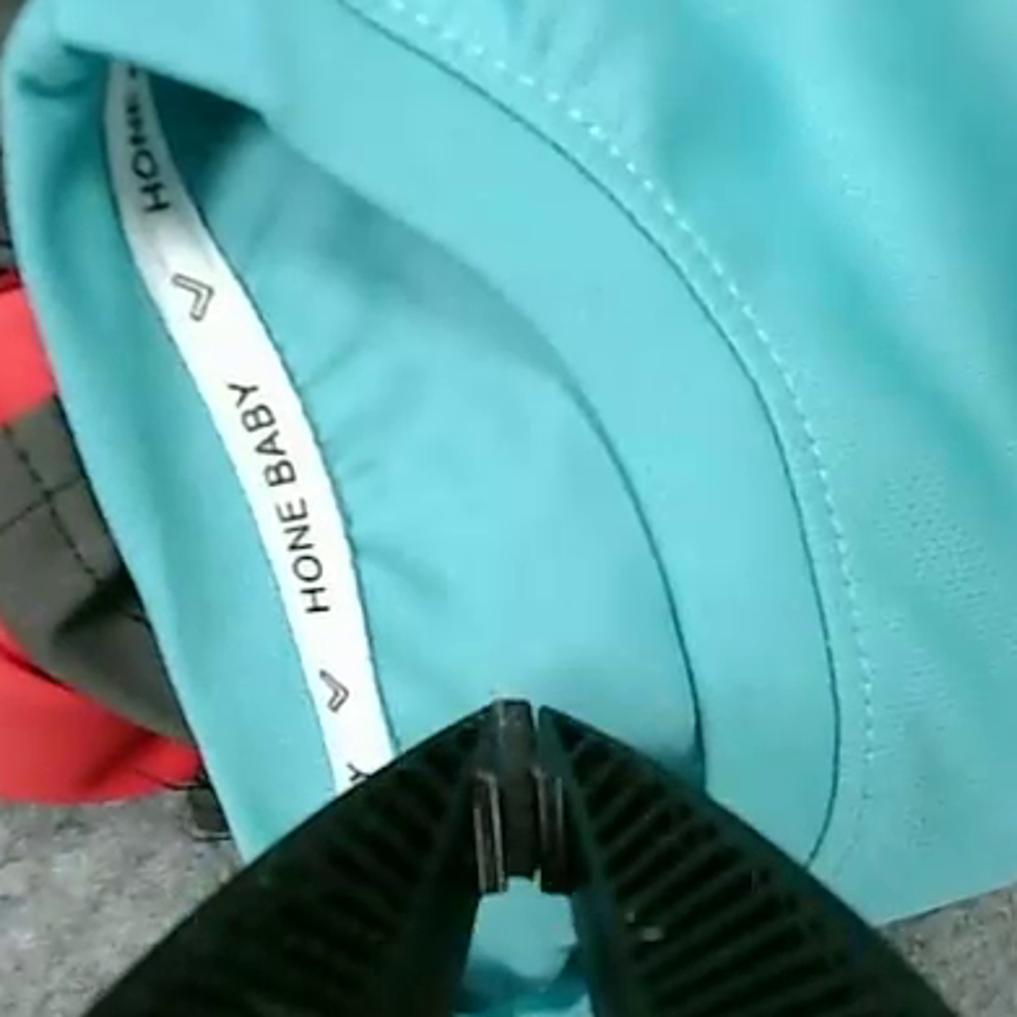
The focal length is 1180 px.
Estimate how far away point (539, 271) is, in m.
0.148
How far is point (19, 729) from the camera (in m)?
0.179
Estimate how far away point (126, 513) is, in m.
0.151
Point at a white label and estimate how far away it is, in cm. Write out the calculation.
Location: (230, 352)
Endpoints: (219, 432), (299, 401)
Span in pixels = sqrt((299 - 219)^2 + (432 - 401)^2) = 86 px
True span: about 1.1 cm
Distance from the camera = focal length * true span / span in pixels = 1180 * 1.1 / 86 = 15.1 cm
